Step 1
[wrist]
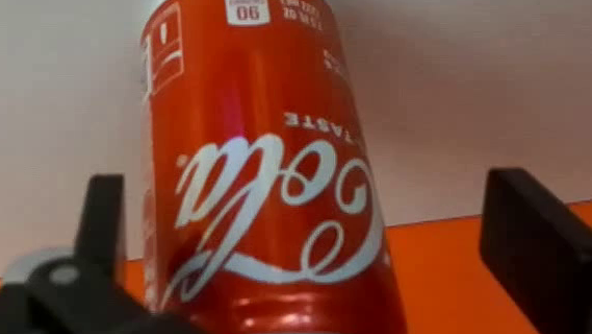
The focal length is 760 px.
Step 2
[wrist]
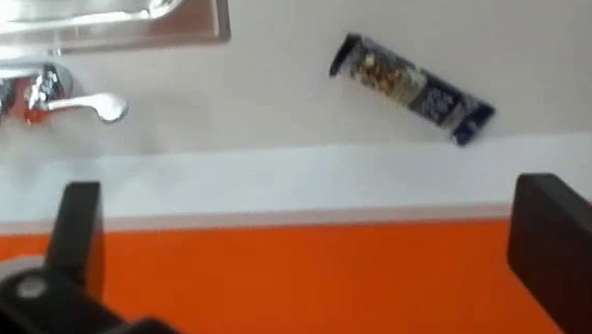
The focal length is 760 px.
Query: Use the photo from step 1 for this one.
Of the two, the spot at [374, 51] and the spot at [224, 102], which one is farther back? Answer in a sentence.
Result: I'd go with the spot at [374, 51].
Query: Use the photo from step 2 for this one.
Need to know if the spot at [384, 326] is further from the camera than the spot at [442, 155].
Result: Nope
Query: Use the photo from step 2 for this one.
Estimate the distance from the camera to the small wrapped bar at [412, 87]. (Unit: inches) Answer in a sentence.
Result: I'd estimate 30.2 inches.
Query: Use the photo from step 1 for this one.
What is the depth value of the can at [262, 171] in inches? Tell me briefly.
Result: Somewhere near 6.6 inches.
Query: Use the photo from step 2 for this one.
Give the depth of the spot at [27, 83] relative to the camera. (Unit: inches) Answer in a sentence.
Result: The spot at [27, 83] sits about 28.8 inches away.
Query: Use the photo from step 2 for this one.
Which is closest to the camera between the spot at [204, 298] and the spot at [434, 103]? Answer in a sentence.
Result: Pretty sure it's the spot at [204, 298].
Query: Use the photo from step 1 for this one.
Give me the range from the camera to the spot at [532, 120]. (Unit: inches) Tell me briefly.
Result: Maybe 11.5 inches.
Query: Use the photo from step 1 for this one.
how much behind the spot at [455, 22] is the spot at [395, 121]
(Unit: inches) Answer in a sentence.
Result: The spot at [395, 121] is 1.6 inches farther back.
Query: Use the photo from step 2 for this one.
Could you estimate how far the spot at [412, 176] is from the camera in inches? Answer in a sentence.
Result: The depth is 30.0 inches.
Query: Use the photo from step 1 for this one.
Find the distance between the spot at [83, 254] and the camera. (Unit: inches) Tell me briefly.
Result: About 4.9 inches.
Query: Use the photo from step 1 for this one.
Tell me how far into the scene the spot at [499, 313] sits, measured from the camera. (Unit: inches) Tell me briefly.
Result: Close to 12.9 inches.
